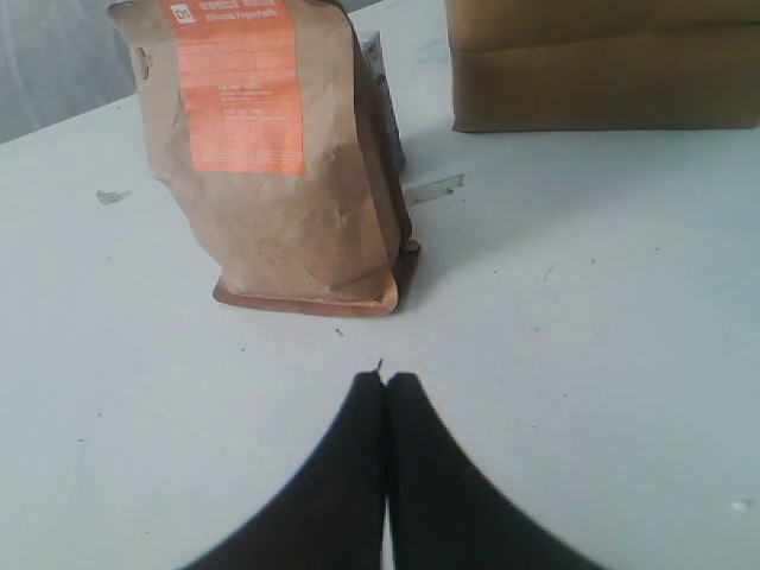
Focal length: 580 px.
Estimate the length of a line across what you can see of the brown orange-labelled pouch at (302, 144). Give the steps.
True size ≈ 12.0 cm
Endpoints: (164, 182), (384, 123)
Size in pixels = √((384 − 164)² + (182 − 123)²) = 228 px
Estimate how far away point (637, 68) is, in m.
0.368
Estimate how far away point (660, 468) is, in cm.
23.7
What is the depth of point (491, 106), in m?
0.411
